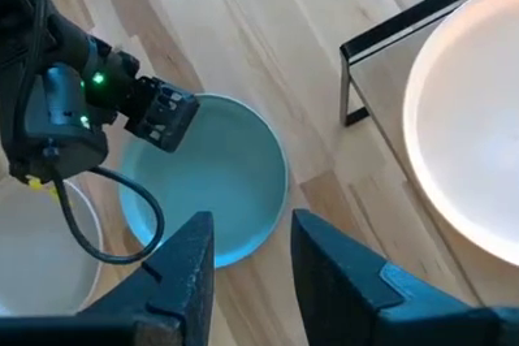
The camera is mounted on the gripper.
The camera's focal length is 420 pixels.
the peach plate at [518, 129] left/right from fingers: 18.6 centimetres to the right
fingertips to the peach plate along approach axis: 16.4 centimetres
